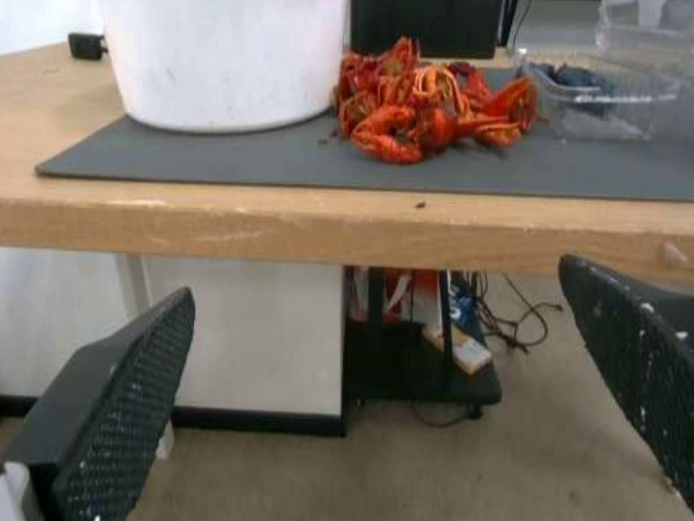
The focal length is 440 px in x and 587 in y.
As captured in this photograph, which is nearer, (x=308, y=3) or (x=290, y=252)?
(x=290, y=252)

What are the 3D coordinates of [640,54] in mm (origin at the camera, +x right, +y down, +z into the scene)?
(200, -105, 299)

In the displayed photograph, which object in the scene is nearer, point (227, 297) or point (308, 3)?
point (308, 3)

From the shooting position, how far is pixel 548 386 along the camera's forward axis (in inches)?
52.02

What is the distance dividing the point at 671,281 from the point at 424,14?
20.15 inches

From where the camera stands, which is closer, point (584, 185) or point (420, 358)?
point (584, 185)

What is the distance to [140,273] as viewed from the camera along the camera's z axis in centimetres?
102.2

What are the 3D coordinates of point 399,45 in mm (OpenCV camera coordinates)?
(60, -184, 499)

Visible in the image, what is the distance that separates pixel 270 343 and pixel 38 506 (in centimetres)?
102.4

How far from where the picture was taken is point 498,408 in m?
1.254

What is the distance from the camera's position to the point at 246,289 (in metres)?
1.029

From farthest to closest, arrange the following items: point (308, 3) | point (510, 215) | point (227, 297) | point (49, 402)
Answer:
point (227, 297) > point (308, 3) > point (510, 215) > point (49, 402)

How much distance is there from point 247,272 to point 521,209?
0.843m

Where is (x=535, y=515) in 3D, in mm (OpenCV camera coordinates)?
(433, 438, 1020)

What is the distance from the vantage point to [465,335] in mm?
1330

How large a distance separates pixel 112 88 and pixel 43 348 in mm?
885

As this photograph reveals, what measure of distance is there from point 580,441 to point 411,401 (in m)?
0.449

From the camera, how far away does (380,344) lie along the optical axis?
50.98 inches

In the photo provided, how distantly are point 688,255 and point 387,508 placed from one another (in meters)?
0.909

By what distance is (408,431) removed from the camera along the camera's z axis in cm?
118.3

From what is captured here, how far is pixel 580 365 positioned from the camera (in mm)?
1394

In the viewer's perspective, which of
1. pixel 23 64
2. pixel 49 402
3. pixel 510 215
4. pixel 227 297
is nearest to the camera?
pixel 49 402

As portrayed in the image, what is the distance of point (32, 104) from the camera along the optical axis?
1.302 feet
